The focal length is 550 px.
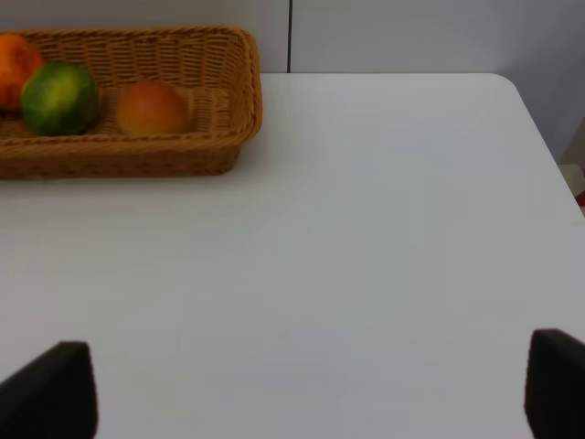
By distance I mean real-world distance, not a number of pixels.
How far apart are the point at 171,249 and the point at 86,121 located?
0.553 ft

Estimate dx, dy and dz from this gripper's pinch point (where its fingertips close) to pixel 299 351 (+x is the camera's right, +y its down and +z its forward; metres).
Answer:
(0.001, 0.065, 0.291)

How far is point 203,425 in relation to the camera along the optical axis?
0.374 meters

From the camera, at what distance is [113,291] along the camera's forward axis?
448 millimetres

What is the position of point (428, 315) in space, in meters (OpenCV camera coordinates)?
(0.107, 0.072, 0.432)

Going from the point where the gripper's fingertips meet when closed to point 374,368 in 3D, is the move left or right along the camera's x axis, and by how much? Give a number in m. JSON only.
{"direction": "right", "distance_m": 0.056}

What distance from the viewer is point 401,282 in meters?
0.453

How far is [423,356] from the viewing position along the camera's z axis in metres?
0.409

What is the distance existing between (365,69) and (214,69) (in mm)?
176

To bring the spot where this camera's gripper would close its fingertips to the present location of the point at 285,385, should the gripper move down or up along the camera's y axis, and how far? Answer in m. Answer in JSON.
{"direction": "down", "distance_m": 0.084}

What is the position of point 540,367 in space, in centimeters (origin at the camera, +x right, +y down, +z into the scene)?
(5.2, 3.0, 11.6)

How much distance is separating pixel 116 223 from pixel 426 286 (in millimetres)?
276

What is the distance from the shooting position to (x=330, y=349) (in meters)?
0.411

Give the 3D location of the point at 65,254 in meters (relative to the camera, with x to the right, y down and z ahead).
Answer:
(-0.192, 0.027, 0.473)

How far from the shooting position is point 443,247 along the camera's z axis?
18.86 inches

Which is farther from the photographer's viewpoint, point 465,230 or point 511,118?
point 511,118

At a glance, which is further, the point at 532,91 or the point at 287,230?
the point at 532,91

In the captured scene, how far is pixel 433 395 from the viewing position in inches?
15.28

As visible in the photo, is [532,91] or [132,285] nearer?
[132,285]

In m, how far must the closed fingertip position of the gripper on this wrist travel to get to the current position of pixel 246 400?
0.284

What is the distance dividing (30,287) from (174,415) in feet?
0.554

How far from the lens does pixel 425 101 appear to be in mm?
622

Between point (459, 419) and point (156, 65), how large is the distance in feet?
1.521

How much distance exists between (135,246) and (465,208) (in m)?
0.299

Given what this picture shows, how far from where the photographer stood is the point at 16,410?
8.4 centimetres
